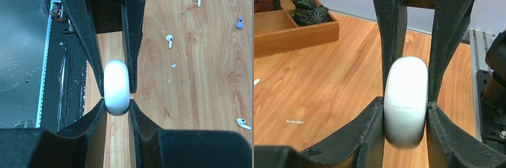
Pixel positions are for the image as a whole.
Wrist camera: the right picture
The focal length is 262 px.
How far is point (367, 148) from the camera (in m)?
0.083
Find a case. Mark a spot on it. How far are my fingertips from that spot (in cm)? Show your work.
Where the fingertips would meet: at (405, 105), depth ≈ 14.9 cm
Case: at (406, 102), depth ≈ 11.8 cm
Ahead = object depth - fingertip depth = 11.8 - 14.9 = -3.1 cm
Right of the fingertips ≈ 0.1 cm
Down from the fingertips ≈ -0.5 cm
Distance = √(ahead² + right² + down²) = √((-3.1)² + 0.1² + (-0.5)²) = 3.1 cm
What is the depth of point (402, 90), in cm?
12.1
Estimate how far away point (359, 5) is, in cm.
79.6
